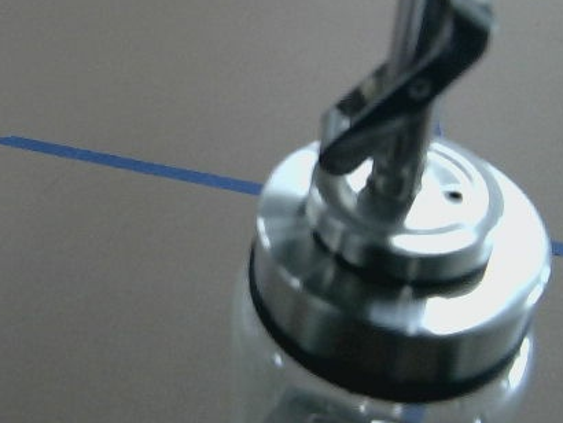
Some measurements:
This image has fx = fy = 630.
[INFO] farther item, the spot at <471, 284> vs the spot at <541, 203>: The spot at <541, 203>
[INFO] the spot at <541, 203> distance from the spot at <258, 195>: 6.4 inches
[INFO] the spot at <453, 264> z-depth: 4.1 inches
[INFO] viewer distance to the spot at <499, 257>: 4.4 inches
[INFO] the spot at <140, 73> to the spot at <258, 195> depth separation: 3.2 inches
